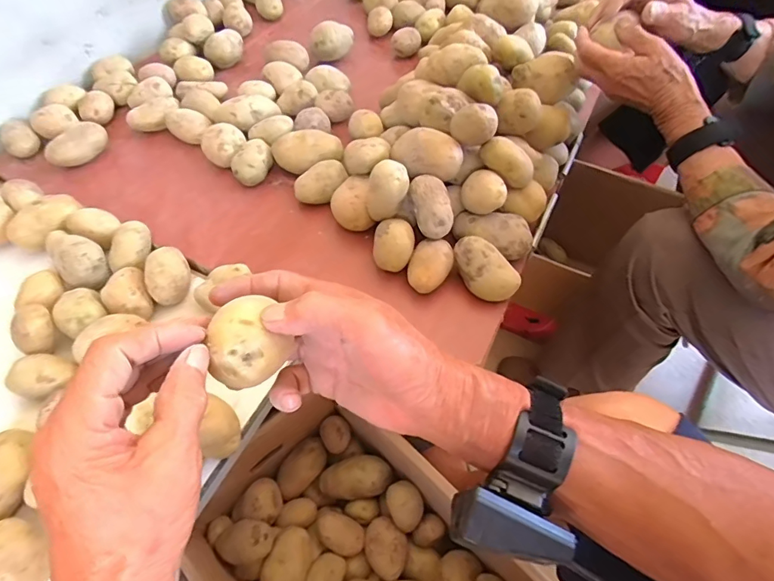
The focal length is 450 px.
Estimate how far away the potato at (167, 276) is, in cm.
52.4
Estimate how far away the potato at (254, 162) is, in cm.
63.0
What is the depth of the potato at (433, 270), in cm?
52.0
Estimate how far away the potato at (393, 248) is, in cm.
53.0
